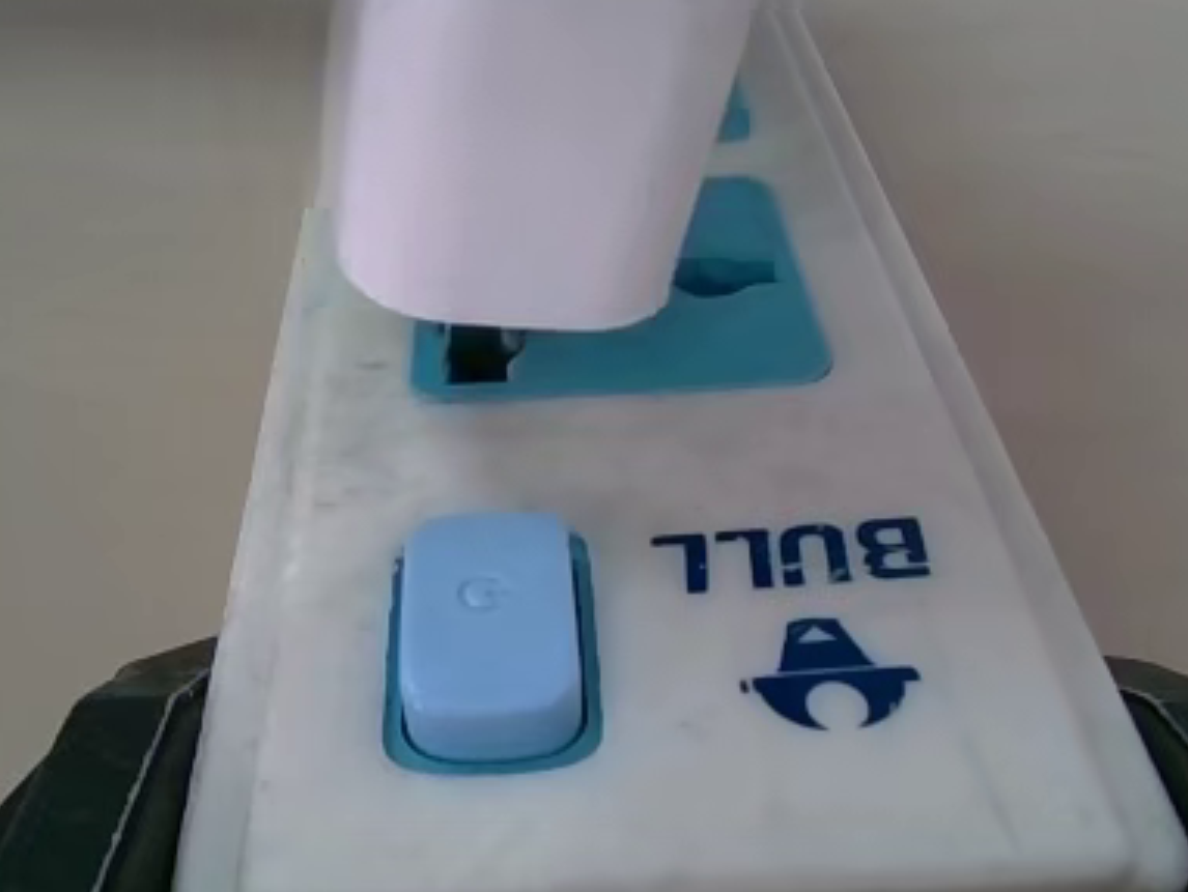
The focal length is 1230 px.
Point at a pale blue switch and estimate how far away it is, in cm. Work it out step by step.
Pixel: (492, 672)
Edges: (399, 638), (580, 638)
Size in pixels = 580 - 399 = 181 px
Actual size ≈ 1.1 cm
Distance from the camera = focal length · actual size / size in pixels = 1230 · 1.1 / 181 = 7.5 cm
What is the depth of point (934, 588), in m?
0.077
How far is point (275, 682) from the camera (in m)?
0.074
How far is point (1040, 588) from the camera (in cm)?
7.7
